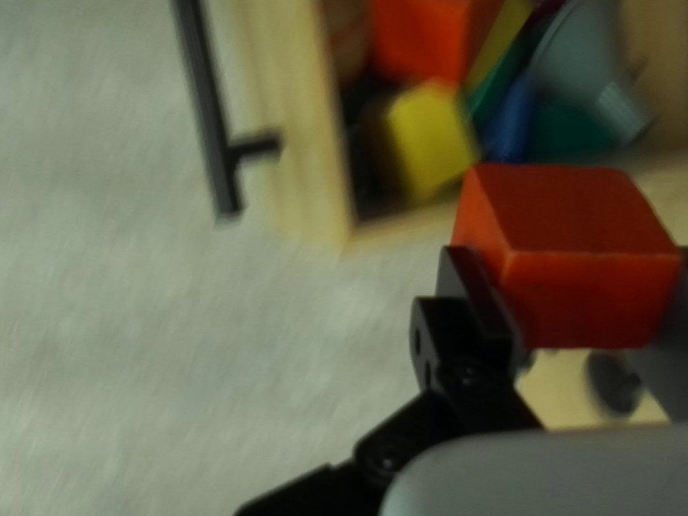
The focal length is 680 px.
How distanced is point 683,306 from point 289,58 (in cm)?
14.9

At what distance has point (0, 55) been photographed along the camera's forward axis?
0.315 metres

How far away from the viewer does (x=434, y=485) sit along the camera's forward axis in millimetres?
76

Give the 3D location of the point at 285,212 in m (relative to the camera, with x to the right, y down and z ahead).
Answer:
(-0.026, -0.020, 0.289)

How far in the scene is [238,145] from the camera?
0.273 metres

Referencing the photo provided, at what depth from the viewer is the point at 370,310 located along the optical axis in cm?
38.5

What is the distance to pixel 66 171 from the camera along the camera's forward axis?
329 mm

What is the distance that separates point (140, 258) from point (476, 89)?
0.189m

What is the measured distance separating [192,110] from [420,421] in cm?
27.0

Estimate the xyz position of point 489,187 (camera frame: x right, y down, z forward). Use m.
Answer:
(0.033, -0.016, 0.158)

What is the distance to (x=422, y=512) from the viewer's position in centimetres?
7.3

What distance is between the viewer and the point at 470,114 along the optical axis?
33.2cm

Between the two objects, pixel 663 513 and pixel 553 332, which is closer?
pixel 663 513

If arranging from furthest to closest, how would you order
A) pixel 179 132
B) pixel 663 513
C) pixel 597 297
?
pixel 179 132, pixel 597 297, pixel 663 513

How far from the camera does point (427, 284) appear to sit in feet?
1.292

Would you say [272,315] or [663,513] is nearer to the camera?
[663,513]

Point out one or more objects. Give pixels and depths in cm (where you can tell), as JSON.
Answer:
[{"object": "orange-red block", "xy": [429, 25]}, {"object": "dark knob", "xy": [614, 383]}, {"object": "red block", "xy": [568, 290], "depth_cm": 14.5}, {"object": "yellow block", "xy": [430, 139], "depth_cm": 31.7}]

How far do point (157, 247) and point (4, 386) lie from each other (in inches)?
4.16
